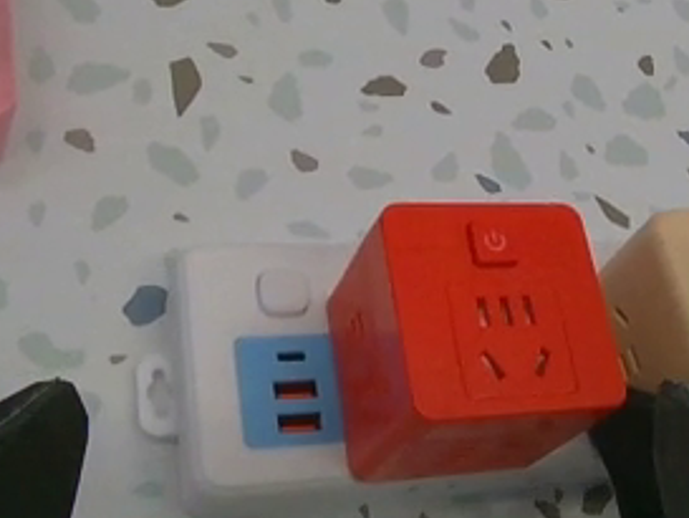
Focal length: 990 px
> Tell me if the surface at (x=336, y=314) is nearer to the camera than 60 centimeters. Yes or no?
Yes.
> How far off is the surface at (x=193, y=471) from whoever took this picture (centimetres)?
Somewhere near 28.2 centimeters.
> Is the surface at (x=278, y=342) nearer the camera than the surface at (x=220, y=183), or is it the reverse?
The surface at (x=278, y=342).
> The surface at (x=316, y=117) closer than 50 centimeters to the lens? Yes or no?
Yes.
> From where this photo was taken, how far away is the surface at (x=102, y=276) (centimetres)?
It's 32.3 centimeters away.
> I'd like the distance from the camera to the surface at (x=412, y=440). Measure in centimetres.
About 24.4 centimeters from the camera.
